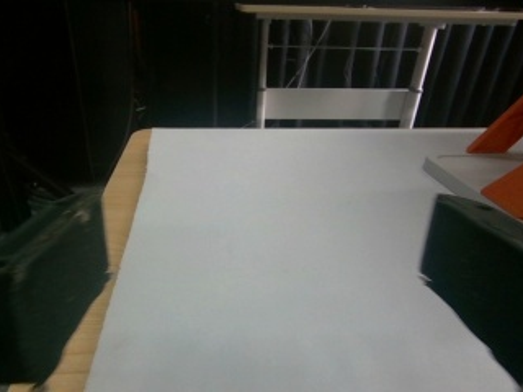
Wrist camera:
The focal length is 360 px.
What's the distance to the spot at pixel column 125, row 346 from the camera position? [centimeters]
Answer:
I'd estimate 15.3 cm.
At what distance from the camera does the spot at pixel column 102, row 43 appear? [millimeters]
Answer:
968 mm.
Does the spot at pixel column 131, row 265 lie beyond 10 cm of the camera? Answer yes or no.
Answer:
yes
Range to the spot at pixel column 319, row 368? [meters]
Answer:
The depth is 0.151 m.
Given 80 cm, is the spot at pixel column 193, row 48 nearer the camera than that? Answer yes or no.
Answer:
no
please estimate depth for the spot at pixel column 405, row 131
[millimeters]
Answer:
447 mm, roughly.
